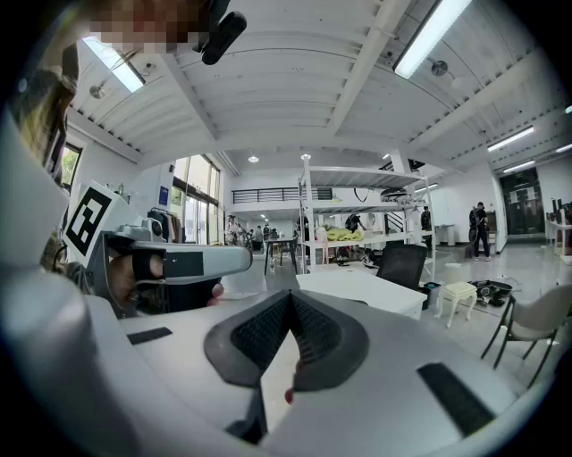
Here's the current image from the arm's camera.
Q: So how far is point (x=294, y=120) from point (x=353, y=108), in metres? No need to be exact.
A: 0.94 metres
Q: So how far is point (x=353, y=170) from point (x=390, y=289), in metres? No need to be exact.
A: 1.32 metres
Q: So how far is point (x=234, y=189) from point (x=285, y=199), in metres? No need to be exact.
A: 2.71 metres
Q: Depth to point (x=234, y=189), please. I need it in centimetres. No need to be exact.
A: 657 centimetres
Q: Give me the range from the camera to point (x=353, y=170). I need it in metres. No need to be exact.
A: 1.46 metres
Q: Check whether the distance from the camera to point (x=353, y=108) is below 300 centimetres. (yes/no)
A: yes
